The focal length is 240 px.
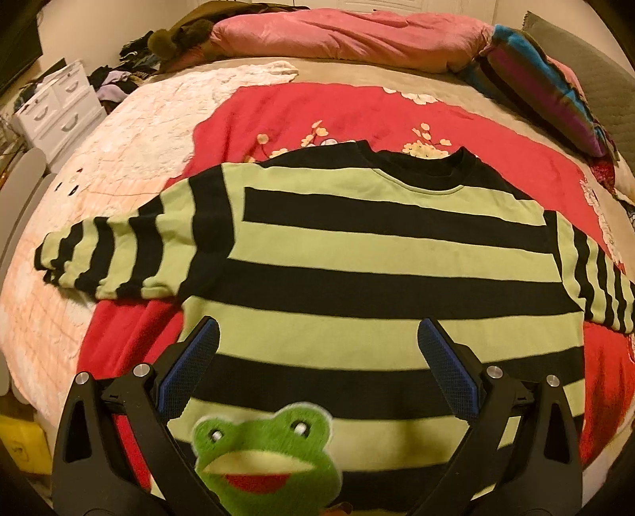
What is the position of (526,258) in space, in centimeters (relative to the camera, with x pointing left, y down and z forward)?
(-24.2, 0.7, 20.6)

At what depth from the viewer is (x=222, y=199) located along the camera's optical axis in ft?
0.782

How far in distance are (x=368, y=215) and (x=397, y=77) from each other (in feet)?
1.663

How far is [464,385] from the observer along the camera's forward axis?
0.210 ft

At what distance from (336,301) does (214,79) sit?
2.196ft

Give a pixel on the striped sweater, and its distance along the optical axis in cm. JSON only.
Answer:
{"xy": [380, 278], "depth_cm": 20.4}

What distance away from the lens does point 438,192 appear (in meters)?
0.253

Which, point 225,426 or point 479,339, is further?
point 479,339

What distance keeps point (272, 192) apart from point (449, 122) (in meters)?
0.342

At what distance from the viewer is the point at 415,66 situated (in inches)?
20.24

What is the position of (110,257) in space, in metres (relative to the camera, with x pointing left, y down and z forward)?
(0.248, 0.006, 0.215)

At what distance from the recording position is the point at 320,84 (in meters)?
0.391

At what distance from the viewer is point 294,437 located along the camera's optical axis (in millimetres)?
129

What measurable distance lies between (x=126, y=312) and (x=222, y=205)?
151 mm

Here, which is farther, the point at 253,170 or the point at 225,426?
the point at 253,170

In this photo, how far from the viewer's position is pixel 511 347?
6.18 inches

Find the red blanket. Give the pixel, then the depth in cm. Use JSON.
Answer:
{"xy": [341, 115], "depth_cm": 33.1}

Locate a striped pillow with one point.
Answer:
(544, 87)

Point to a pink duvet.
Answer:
(349,35)

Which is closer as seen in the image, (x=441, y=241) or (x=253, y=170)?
(x=441, y=241)

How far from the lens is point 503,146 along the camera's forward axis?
0.321 m
